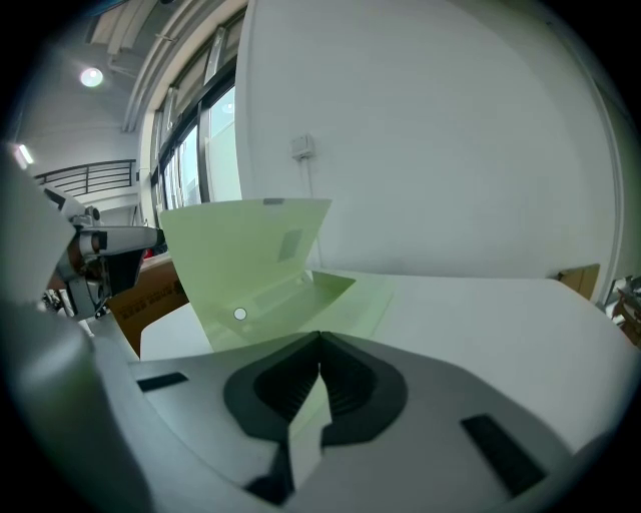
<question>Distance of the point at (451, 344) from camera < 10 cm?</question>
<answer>Nope.</answer>
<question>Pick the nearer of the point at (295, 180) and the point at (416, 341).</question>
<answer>point at (416, 341)</answer>
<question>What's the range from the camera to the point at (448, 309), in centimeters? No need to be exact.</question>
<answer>26</answer>
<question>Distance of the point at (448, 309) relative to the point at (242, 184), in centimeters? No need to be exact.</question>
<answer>91</answer>
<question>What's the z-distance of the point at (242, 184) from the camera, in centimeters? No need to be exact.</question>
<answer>66</answer>
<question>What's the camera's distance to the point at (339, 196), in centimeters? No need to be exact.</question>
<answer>52</answer>
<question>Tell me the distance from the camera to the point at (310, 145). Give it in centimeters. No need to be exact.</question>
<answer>49</answer>
